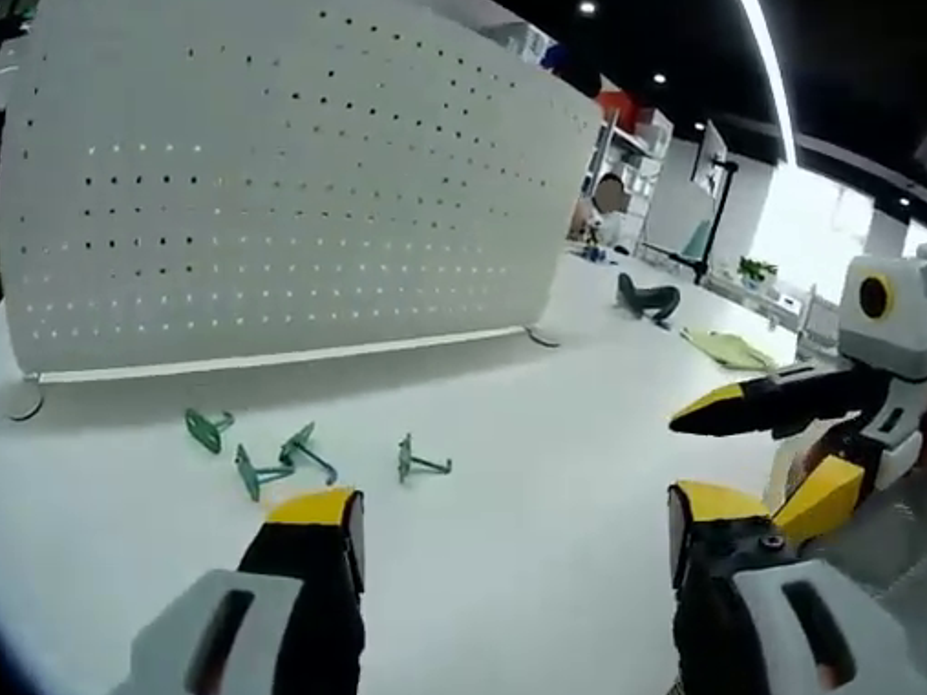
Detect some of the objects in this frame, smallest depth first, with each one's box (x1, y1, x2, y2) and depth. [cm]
green hook: [234, 444, 294, 503]; 19.5 cm
green hook: [185, 408, 234, 454]; 20.7 cm
green hook: [280, 422, 338, 486]; 24.9 cm
green hook: [399, 433, 452, 483]; 26.9 cm
green cloth: [680, 327, 777, 371]; 80.7 cm
green potted plant: [739, 256, 777, 291]; 336.2 cm

